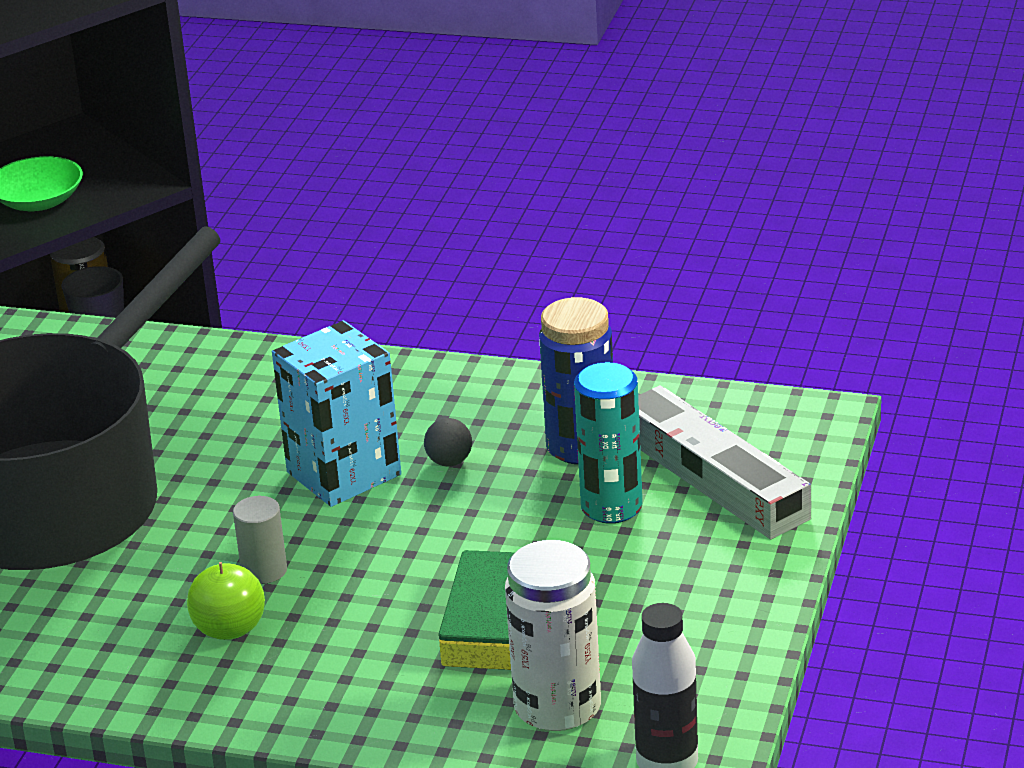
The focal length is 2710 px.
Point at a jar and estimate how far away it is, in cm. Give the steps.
Position in the image: (553, 635)
Opposite edges: (546, 540), (560, 730)
Apparent size = sqrt((560 - 546)^2 + (730 - 540)^2) = 191 px
True size ≈ 14.9 cm
Depth = focal length * true size / apparent size = 2710 * 14.9 / 191 = 211.4 cm
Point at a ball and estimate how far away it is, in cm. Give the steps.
Position in the image: (448, 442)
Opposite edges: (424, 442), (471, 442)
Apparent size = 471 - 424 = 47 px
True size ≈ 4.1 cm
Depth = focal length * true size / apparent size = 2710 * 4.1 / 47 = 236.4 cm
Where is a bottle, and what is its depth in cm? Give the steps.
Position in the image: (664, 692)
Opposite edges: (633, 686), (695, 684)
Apparent size = sqrt((695 - 633)^2 + (686 - 684)^2) = 62 px
True size ≈ 4.6 cm
Depth = focal length * true size / apparent size = 2710 * 4.6 / 62 = 201.1 cm
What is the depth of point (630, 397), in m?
2.249
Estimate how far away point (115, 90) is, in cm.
352.6
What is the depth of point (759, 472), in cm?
229.7
